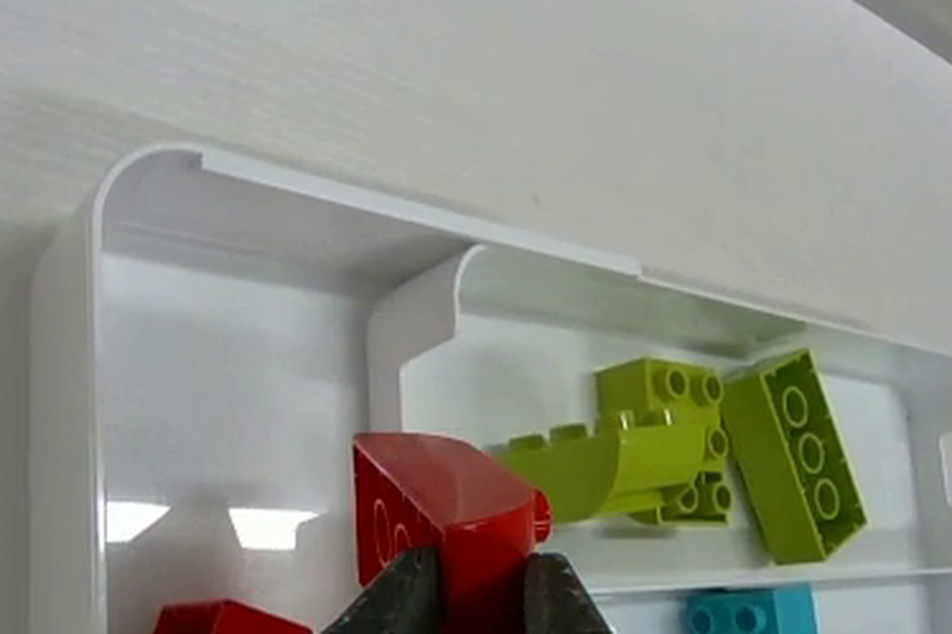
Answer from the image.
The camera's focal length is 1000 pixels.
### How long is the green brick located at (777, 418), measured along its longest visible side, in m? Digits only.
0.062

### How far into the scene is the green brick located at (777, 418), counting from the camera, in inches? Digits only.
12.5

